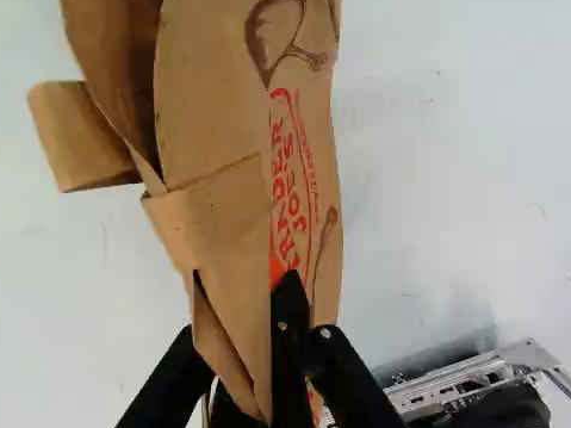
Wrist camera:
<question>Hey, which is nearer the camera, the spot at pixel [477, 340] or the spot at pixel [428, 167]? Answer in a sentence.</question>
<answer>I'd say the spot at pixel [428, 167].</answer>
<question>How much distance separates the camera from the spot at pixel [552, 394] (mm)? Tell me briefly.</question>
<answer>Somewhere near 548 mm.</answer>
<question>Checking: how far is the spot at pixel [535, 6] from my camera right now (mm)? Answer in a sentence.</question>
<answer>That's 390 mm.</answer>
<question>At what distance from the camera does the spot at pixel [39, 241] appear (mm)? Tell me briefly.</question>
<answer>Roughly 445 mm from the viewpoint.</answer>
<question>Can you tell how far the spot at pixel [75, 258] is from the camera (mm)? Answer in a sentence.</question>
<answer>It's about 458 mm away.</answer>
<question>Find the real distance, not the image one, between the spot at pixel [528, 312] and the spot at pixel [552, 394]. Use mm. Tell me briefly.</question>
<answer>Looks like 162 mm.</answer>
<question>What distance separates the spot at pixel [528, 312] from the camera (mm)? Answer in a sentence.</question>
<answer>The camera is 544 mm from the spot at pixel [528, 312].</answer>
